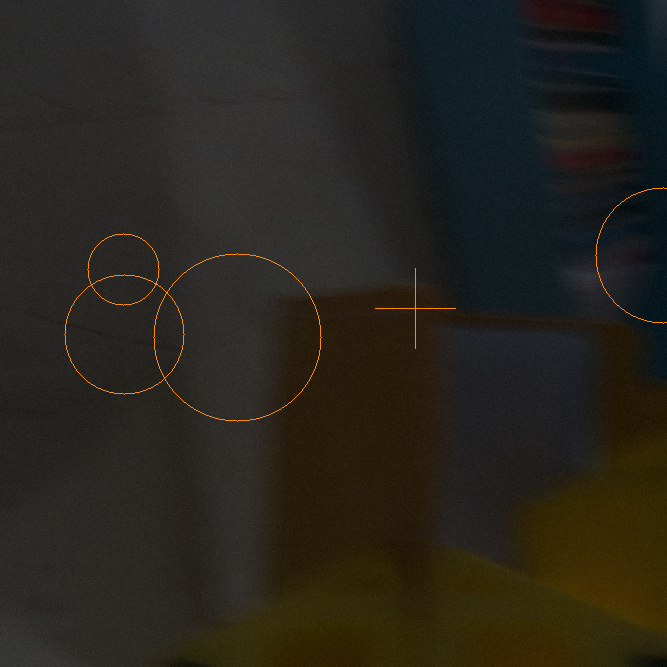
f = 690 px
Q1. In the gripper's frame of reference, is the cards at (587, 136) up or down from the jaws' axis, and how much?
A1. up 29 mm

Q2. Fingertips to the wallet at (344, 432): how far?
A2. 25 mm

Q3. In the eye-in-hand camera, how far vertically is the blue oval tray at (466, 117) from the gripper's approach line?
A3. up 41 mm

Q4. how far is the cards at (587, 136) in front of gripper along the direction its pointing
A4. 170 mm

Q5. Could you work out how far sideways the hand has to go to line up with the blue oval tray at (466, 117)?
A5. right 15 mm

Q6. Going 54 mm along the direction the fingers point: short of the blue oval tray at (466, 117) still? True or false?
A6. true

